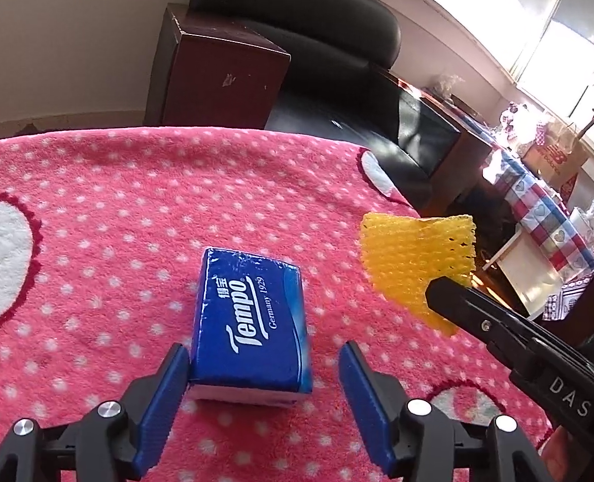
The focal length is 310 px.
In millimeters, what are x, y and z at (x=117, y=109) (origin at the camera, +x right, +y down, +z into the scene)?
(-694, -545, 1022)

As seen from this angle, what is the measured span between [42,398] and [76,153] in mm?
177

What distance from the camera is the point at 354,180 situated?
1.036 feet

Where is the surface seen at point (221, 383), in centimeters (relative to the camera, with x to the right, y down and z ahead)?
(-2.9, 5.6, 11.1)

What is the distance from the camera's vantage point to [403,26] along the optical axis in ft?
3.891

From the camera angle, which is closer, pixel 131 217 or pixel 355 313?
pixel 131 217

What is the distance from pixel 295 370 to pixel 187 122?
18.10 inches

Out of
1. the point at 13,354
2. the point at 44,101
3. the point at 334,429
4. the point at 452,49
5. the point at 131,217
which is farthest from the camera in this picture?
the point at 452,49

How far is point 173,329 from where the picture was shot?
14.5 centimetres

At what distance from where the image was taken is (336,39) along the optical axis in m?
0.938

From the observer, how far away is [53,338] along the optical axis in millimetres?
111

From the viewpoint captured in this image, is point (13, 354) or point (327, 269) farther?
point (327, 269)

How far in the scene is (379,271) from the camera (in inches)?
7.08

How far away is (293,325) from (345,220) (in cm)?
14.6

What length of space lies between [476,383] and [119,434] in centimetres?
24.1

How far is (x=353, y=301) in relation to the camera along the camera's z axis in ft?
0.684

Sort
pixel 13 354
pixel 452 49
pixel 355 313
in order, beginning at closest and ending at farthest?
pixel 13 354 < pixel 355 313 < pixel 452 49

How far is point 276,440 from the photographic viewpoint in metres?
0.126

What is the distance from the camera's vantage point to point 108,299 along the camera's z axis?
0.455ft

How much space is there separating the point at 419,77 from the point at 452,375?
175.4 centimetres

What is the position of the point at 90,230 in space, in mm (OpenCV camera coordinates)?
(-125, -9, 161)

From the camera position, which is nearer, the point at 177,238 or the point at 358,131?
the point at 177,238

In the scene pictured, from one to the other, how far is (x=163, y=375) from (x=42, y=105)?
4.292ft
